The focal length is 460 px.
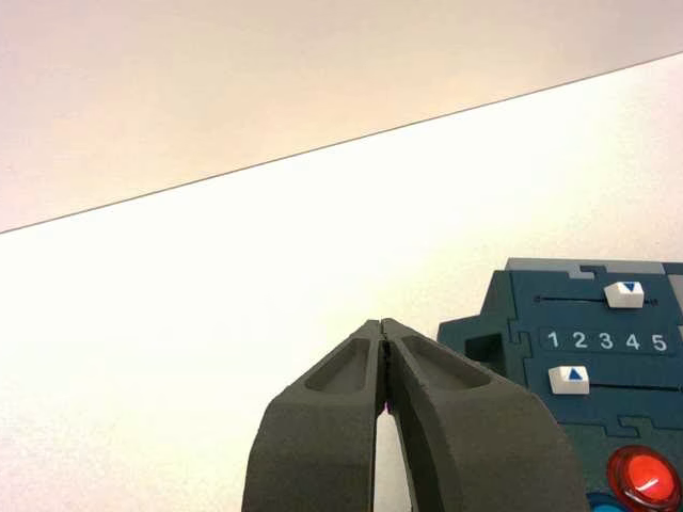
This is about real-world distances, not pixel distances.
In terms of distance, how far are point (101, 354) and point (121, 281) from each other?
0.246ft

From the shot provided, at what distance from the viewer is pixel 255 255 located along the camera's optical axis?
1.455 feet

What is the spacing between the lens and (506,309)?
0.289 m

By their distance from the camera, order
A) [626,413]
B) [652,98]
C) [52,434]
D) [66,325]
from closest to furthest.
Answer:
[626,413]
[52,434]
[66,325]
[652,98]

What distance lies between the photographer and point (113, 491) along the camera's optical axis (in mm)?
325

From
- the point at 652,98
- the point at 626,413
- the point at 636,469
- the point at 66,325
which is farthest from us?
the point at 652,98

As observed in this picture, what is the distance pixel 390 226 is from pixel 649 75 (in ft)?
1.351

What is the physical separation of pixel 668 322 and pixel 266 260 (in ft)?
1.043

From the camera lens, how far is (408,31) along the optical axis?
1.521 feet

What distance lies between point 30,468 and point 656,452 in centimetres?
40.8

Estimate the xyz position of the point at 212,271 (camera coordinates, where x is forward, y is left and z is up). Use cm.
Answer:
(43.5, 12.0, -1.5)

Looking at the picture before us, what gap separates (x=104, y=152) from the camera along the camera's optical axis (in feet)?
1.497

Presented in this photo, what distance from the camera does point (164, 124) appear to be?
0.455 meters

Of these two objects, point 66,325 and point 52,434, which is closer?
point 52,434

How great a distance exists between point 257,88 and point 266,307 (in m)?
0.218

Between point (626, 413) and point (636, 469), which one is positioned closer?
point (636, 469)

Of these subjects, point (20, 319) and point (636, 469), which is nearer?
point (636, 469)

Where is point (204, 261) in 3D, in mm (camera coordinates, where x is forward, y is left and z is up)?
(443, 130, -6)

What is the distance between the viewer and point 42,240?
477 mm

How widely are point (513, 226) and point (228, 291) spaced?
0.275 meters

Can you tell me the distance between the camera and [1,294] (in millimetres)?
438

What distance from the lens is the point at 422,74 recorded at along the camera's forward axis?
503 mm

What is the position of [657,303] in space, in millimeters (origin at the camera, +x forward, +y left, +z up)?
(283, -198, -30)
